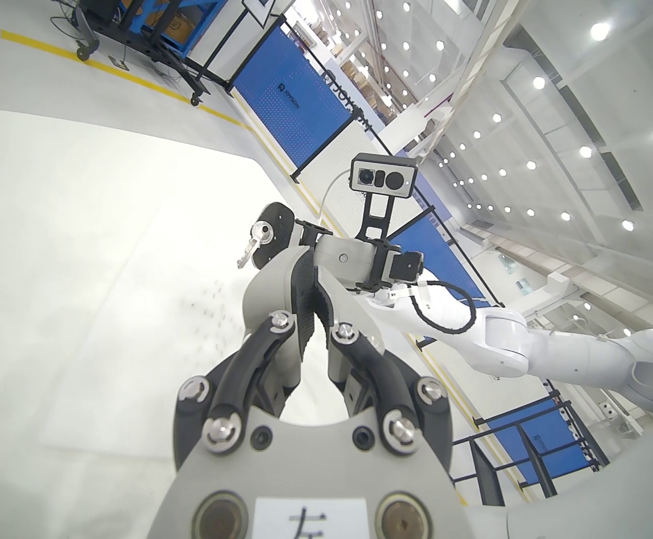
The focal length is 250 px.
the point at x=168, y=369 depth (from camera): 24 cm
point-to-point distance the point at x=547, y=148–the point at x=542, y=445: 474 cm
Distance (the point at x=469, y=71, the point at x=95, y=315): 561 cm
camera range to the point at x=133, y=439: 19 cm
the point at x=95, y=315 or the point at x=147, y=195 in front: the point at x=95, y=315
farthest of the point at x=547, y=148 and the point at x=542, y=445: the point at x=547, y=148
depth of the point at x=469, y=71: 380 cm
